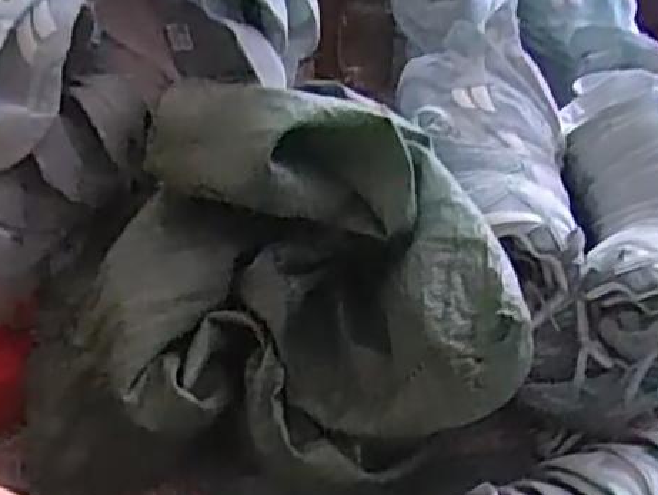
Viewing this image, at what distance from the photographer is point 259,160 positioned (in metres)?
0.764

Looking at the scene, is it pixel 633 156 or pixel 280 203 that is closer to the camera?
pixel 280 203

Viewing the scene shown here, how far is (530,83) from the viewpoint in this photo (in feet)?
3.296

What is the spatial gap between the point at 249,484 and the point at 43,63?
0.466 m

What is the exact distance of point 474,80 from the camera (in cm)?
102.2

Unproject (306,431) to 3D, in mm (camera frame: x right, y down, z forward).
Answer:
(-22, 174, 840)

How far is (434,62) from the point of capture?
108.2 cm

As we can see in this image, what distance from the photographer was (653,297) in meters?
0.791

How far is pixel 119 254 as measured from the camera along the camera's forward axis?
870mm

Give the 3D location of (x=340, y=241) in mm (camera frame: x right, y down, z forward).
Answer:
(11, -5, 824)

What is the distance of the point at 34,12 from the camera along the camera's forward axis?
0.976 metres

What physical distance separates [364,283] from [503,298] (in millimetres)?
163

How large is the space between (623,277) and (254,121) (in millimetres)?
360

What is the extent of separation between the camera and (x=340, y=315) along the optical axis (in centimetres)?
83.9

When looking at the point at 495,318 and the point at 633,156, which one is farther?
the point at 633,156

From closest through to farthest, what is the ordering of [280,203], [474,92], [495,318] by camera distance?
[495,318]
[280,203]
[474,92]

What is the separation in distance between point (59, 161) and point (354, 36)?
3.082ft

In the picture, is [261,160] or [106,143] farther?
[106,143]

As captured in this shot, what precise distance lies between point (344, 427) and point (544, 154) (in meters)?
0.367

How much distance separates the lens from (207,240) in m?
0.842

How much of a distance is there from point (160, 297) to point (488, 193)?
0.325 m

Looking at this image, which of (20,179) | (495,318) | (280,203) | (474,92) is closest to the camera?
(495,318)

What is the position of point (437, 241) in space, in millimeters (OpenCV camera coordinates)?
(98, -5, 795)
